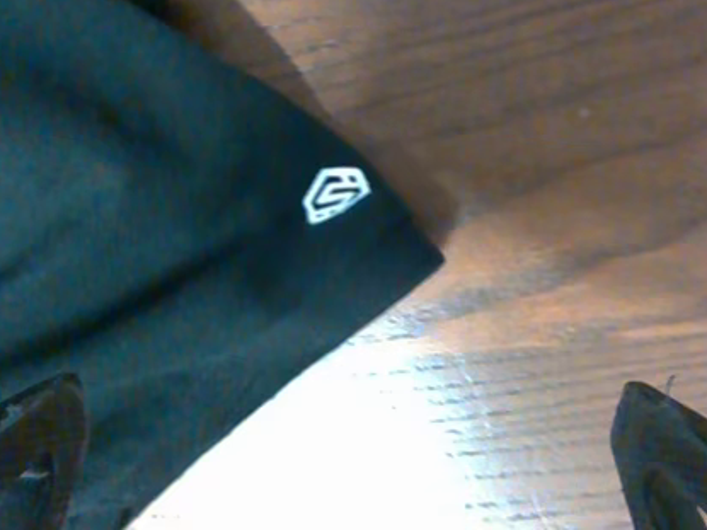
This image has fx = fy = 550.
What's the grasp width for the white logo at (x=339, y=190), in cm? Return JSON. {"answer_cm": 1.8}
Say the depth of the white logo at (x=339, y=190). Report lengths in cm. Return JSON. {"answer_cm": 15.2}
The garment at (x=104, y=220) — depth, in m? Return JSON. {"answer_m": 0.145}
